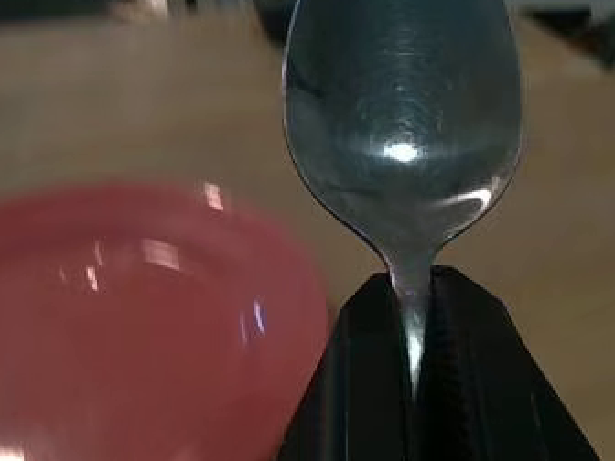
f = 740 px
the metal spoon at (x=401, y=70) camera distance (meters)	0.118
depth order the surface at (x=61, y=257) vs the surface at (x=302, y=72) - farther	surface at (x=61, y=257)
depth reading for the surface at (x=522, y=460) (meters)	0.069
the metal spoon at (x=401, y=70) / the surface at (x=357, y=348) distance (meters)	0.055
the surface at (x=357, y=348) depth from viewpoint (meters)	0.081
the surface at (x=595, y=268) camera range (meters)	0.338
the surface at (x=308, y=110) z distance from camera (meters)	0.122
